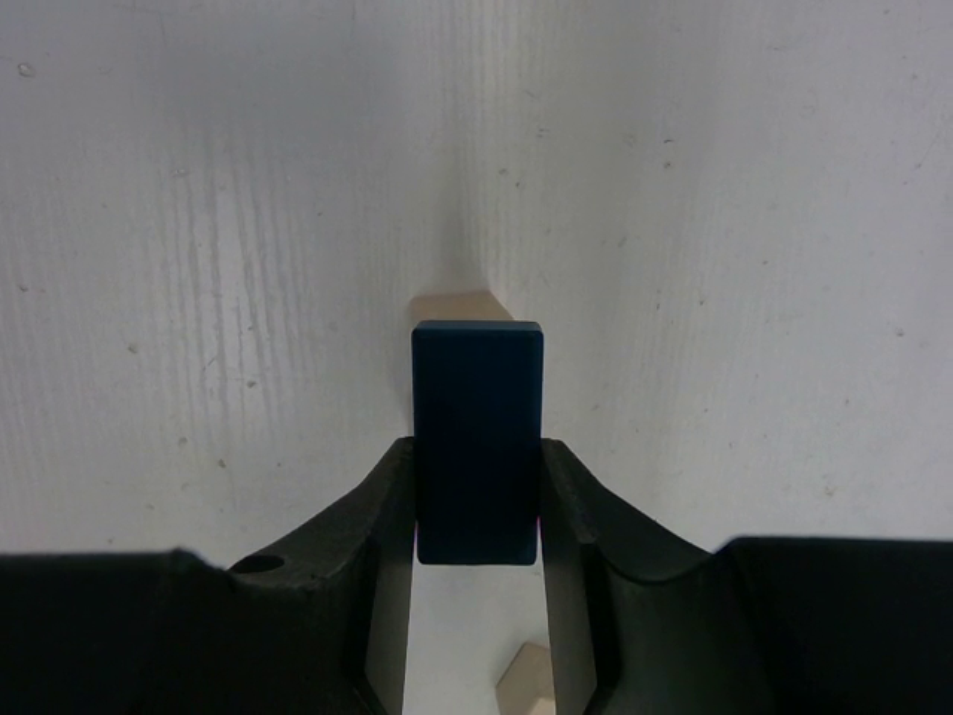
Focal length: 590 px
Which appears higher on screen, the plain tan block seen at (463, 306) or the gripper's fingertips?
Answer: The plain tan block seen at (463, 306) is higher in the photo.
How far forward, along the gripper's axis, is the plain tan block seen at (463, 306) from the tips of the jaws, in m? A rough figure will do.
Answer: Looks like 0.06 m.
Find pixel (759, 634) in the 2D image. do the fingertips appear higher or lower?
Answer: The fingertips are higher in the 2D image.
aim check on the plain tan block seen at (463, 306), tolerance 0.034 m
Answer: Yes
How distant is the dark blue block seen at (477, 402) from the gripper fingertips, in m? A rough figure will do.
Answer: 0.02 m in a straight line.
